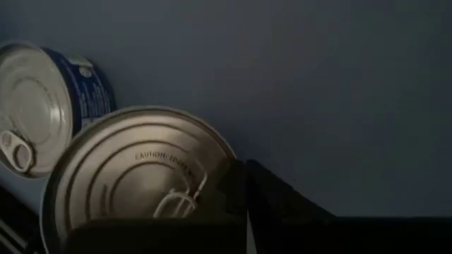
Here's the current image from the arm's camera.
In this image, the depth of the blue-labelled tin @ (42, 106) is roughly 5.4 in.
Centering the tool tip on the blue-labelled tin @ (42, 106) calls for a sideways translation of 4.8 in left.
